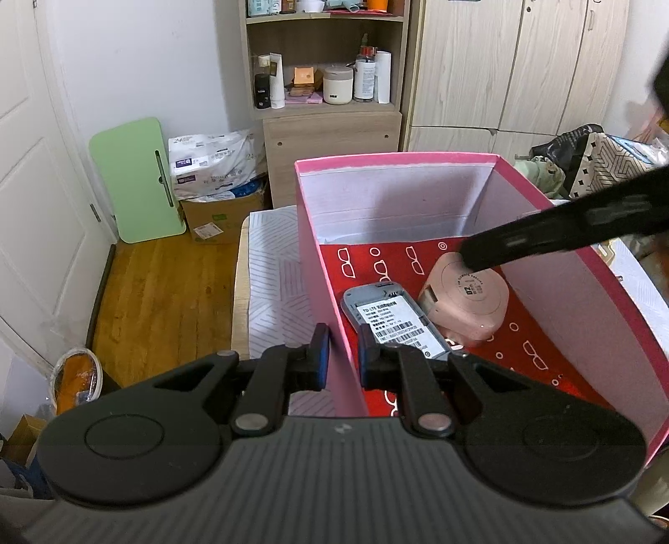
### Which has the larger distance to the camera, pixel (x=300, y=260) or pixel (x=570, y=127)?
pixel (x=570, y=127)

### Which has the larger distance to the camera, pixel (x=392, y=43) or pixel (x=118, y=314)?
pixel (x=118, y=314)

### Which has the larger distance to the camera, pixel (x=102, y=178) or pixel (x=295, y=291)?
pixel (x=102, y=178)

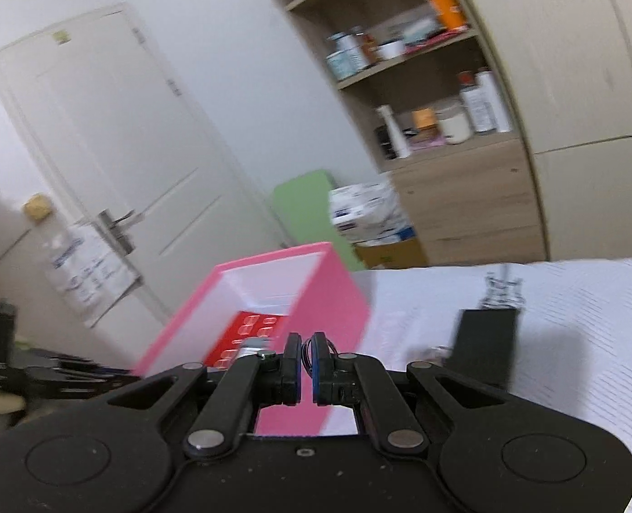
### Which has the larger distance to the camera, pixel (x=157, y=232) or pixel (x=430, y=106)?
pixel (x=157, y=232)

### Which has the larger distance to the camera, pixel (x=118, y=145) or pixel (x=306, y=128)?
pixel (x=306, y=128)

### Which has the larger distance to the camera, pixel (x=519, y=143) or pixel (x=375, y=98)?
pixel (x=375, y=98)

